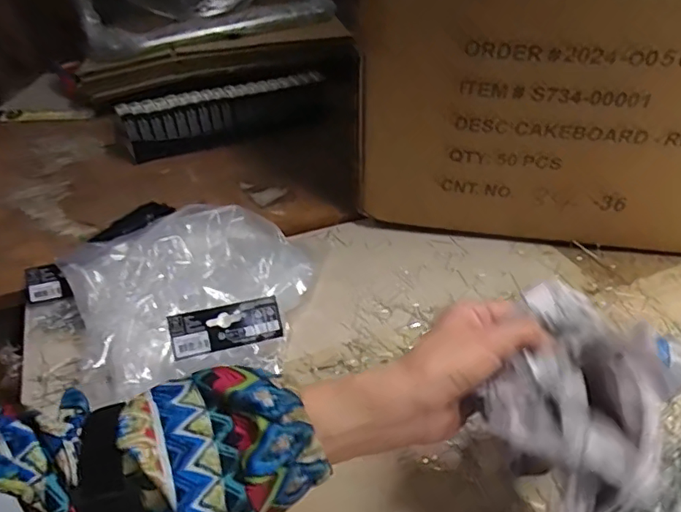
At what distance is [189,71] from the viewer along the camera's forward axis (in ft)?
3.019

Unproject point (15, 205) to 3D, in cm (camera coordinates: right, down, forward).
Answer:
(-44.0, -6.8, 74.4)

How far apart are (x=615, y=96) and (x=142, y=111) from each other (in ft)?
2.028

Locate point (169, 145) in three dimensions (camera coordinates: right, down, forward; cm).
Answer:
(-25.5, -16.5, 81.6)

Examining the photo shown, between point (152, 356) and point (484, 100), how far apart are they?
412 millimetres

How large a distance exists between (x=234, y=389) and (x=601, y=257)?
49.9 centimetres

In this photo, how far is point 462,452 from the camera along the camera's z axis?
17.23 inches

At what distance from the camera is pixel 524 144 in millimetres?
586

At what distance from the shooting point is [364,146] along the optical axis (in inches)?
25.78

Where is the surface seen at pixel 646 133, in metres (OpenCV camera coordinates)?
(0.310, -0.124, 0.556)

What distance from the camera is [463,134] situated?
0.595 metres

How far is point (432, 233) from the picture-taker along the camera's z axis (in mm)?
698

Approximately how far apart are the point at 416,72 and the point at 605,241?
0.301 m

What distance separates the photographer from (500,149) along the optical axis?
0.599 m

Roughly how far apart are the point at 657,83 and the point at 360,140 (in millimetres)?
310

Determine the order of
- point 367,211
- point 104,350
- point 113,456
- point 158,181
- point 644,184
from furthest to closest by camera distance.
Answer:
point 158,181, point 367,211, point 644,184, point 104,350, point 113,456

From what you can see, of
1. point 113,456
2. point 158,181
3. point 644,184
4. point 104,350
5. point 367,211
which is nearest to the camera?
point 113,456

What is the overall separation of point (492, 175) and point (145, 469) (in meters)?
0.479

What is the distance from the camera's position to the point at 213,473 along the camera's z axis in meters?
0.308

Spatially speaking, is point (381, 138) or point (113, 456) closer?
point (113, 456)

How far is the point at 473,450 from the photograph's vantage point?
0.439 meters

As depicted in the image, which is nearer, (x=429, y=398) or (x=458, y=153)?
(x=429, y=398)
